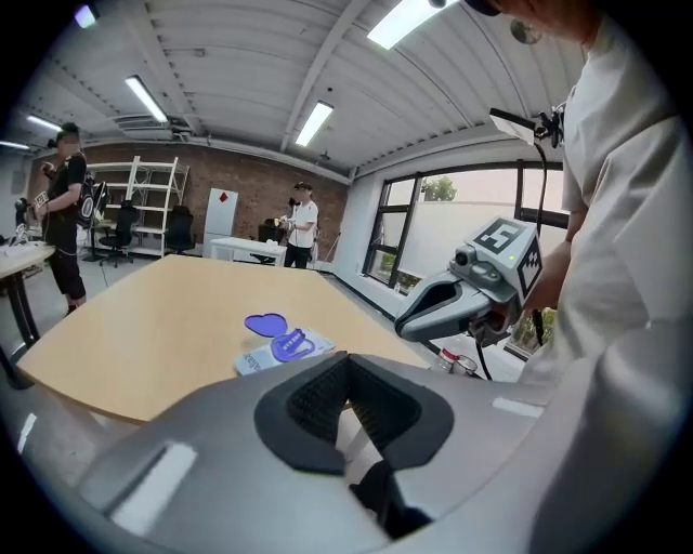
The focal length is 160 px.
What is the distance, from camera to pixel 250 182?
3.243 metres

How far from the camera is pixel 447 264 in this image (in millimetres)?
2220

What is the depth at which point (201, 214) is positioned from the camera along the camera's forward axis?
2.923 metres

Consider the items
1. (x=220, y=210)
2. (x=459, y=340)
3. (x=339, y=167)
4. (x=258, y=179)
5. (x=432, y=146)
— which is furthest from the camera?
(x=339, y=167)

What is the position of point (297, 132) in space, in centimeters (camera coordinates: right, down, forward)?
(-94.0, -278.6, 254.7)

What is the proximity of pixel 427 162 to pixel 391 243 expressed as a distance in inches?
66.89

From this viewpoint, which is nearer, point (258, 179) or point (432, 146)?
point (432, 146)

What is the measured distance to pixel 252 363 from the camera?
270 mm

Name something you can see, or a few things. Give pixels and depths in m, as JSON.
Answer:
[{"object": "pack", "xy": [253, 360], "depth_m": 0.273}]

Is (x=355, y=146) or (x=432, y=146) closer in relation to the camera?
(x=432, y=146)

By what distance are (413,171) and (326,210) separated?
2426 mm

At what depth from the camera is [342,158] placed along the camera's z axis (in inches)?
135.11

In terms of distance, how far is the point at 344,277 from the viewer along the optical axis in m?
4.117

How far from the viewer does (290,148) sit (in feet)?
10.649

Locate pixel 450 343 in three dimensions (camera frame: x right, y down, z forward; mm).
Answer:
(1187, 785, 1562)

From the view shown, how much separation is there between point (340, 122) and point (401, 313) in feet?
10.499

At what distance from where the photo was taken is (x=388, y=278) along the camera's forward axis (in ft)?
11.034

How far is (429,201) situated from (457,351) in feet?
7.810
